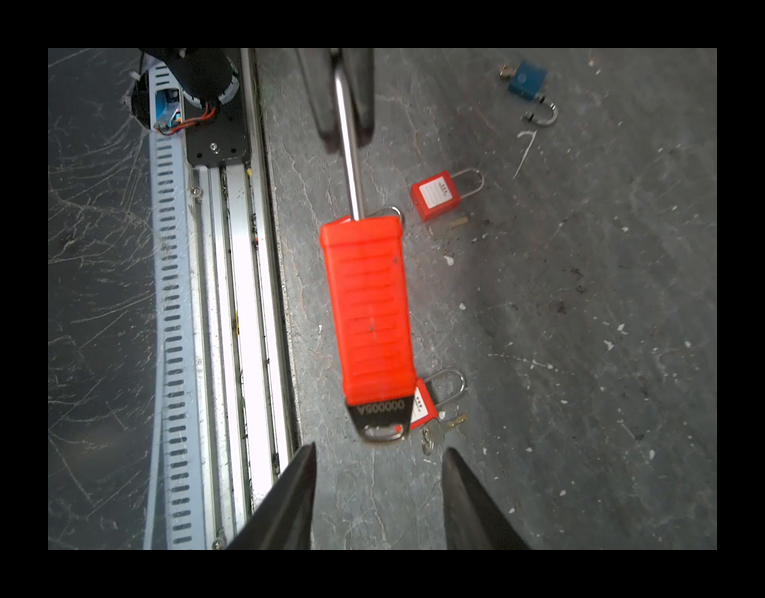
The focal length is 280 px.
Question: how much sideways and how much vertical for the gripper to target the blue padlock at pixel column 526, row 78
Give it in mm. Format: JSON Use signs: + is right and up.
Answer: {"right_mm": 190, "up_mm": 159}

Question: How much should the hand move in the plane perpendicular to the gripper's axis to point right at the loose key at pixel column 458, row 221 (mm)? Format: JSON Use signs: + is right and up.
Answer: {"right_mm": 99, "up_mm": 14}

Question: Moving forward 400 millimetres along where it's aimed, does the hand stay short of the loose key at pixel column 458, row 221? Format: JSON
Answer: {"estimate": false}

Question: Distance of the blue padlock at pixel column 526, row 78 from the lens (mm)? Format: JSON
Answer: {"estimate_mm": 352}

